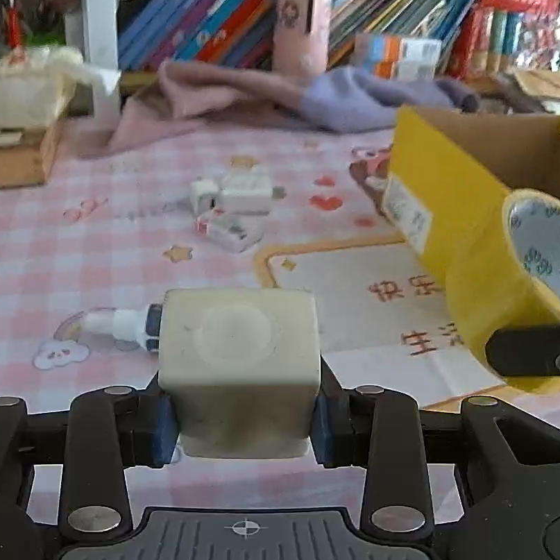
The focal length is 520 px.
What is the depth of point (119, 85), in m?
0.74
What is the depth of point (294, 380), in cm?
10.8
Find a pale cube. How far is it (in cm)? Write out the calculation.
Position in the image: (240, 364)
Endpoints: (158, 373), (320, 373)
Apparent size = 320 − 158 = 162 px
True size ≈ 3.5 cm
Depth = focal length × true size / apparent size = 520 × 3.5 / 162 = 11.2 cm
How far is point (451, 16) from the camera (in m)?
0.83
